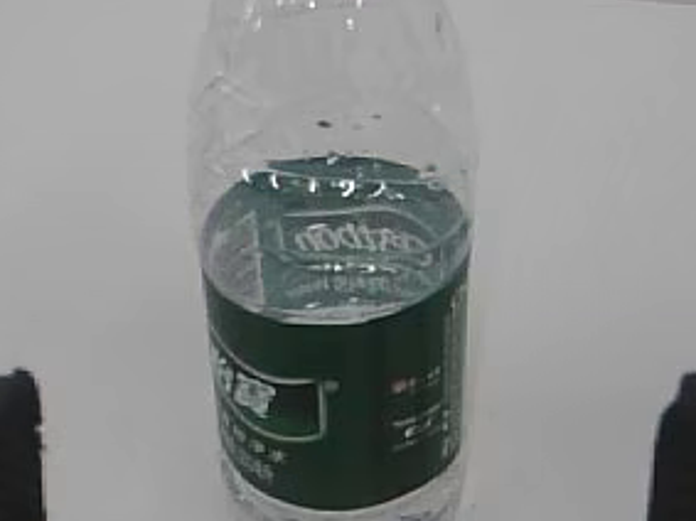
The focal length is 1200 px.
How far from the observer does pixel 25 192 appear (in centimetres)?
41.5

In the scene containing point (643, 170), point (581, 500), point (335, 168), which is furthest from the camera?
point (643, 170)

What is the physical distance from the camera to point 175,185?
419 mm

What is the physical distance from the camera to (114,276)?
1.246 feet

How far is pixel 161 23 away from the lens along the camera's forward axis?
1.683 feet

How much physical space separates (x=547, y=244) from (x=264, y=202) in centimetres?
17.9

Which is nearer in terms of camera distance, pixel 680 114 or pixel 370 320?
pixel 370 320

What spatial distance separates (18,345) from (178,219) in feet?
0.239

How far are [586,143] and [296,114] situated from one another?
23.4 cm

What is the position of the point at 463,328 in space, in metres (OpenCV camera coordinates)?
(0.025, 0.015, 0.265)

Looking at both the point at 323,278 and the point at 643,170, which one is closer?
the point at 323,278

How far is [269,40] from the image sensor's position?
0.731ft

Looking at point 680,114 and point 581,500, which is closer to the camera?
point 581,500

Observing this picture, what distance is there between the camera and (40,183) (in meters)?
0.421

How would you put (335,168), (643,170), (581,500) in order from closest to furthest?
(335,168) → (581,500) → (643,170)

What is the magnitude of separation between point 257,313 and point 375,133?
0.144 ft

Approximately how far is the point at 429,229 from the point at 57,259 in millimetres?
184

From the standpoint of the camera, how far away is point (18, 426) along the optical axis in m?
0.109

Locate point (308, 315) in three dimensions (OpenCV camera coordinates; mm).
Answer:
(-8, 11, 239)

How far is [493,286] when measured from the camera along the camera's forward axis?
37.6cm

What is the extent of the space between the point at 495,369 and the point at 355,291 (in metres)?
0.119

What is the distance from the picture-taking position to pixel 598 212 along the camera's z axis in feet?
1.330

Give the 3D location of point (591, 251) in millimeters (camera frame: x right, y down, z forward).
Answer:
(78, -3, 389)
